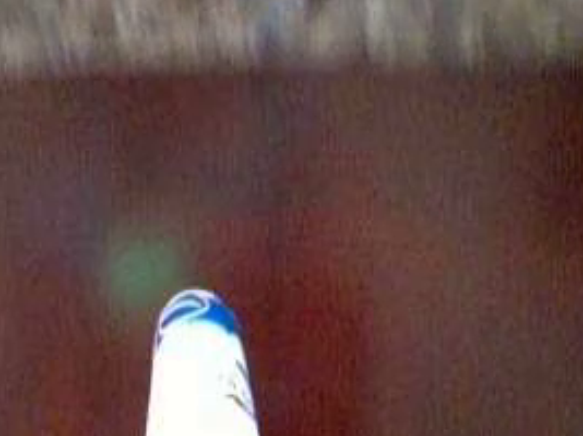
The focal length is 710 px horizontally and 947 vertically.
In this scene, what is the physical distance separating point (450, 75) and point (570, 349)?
0.164 metres

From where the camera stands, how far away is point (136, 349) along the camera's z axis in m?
0.507

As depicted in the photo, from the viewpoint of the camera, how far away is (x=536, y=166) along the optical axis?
45.5 cm

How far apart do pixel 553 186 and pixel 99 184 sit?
11.08 inches

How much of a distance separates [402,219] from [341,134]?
2.26 inches

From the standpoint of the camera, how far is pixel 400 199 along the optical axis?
1.522 feet

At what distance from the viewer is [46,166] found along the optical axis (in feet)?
1.527

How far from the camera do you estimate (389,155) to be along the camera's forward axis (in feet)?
1.496

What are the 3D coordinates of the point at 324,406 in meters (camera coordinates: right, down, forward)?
(0.022, 0.103, 0.515)

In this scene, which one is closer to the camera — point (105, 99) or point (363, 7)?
point (363, 7)

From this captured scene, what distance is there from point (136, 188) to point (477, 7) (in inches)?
8.59

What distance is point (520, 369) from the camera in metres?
0.500

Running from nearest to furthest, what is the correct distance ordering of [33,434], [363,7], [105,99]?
[363,7]
[105,99]
[33,434]

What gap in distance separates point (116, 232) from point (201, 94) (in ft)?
0.310

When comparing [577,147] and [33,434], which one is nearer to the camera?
[577,147]

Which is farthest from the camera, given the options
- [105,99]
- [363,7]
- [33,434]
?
[33,434]

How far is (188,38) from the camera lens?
0.397 meters

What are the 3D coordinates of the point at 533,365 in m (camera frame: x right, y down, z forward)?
(0.158, 0.075, 0.497)

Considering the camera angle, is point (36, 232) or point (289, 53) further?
point (36, 232)

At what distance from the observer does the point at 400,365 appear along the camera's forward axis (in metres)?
0.501

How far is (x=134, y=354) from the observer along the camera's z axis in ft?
1.664

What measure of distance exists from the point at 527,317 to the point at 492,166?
84mm

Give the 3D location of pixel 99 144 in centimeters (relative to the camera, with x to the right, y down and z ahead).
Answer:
(-12.6, -3.6, 46.0)
